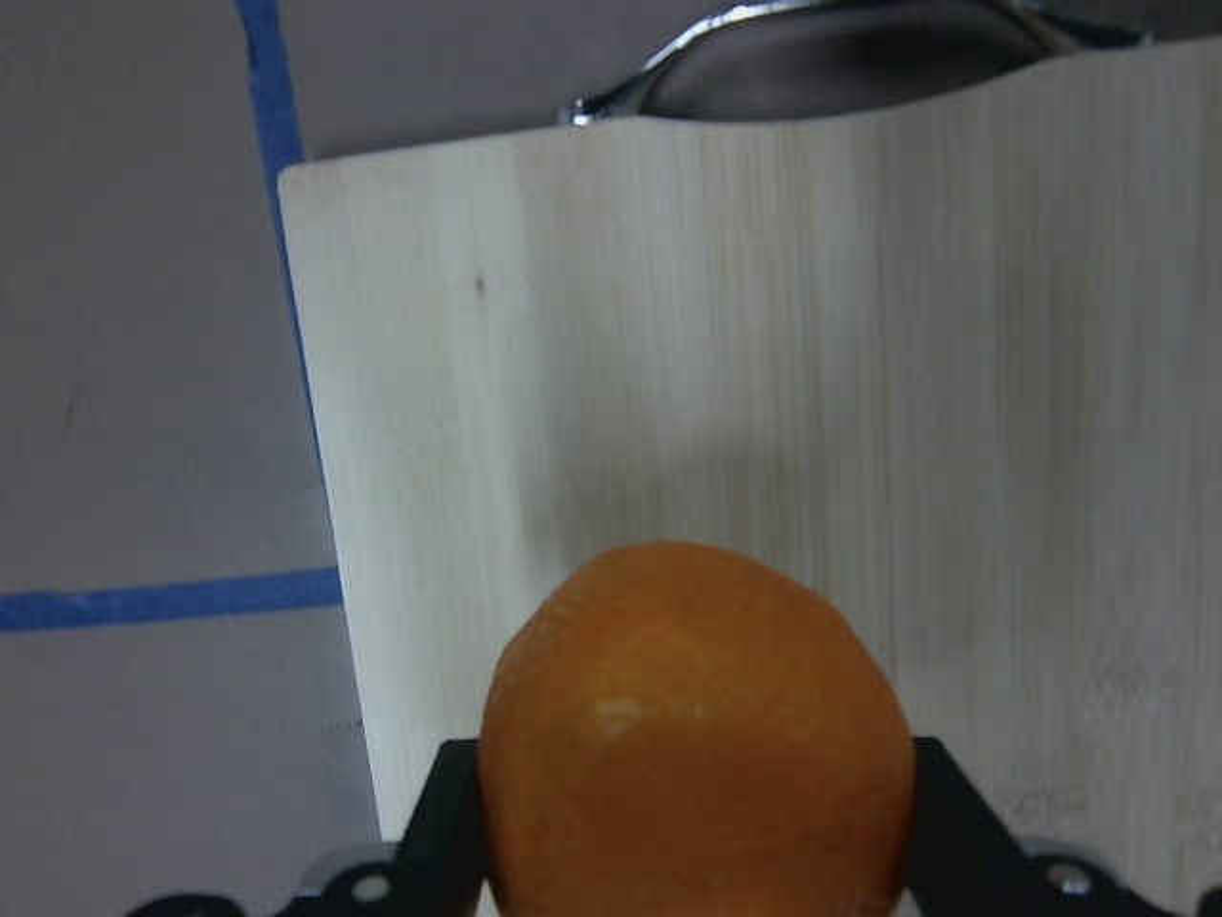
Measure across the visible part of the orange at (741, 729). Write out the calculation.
Actual size ~ 6.8 cm
Edge pixels: (482, 729), (907, 729)
Apparent size = 907 - 482 = 425 px
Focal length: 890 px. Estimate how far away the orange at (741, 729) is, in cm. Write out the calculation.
Depth = focal length * actual size / apparent size = 890 * 6.8 / 425 = 14.2 cm
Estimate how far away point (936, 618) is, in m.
0.194
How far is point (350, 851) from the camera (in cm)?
23.9
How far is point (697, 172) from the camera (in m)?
0.186
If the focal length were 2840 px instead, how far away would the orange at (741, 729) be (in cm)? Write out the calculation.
Depth = focal length * actual size / apparent size = 2840 * 6.8 / 425 = 45.4 cm
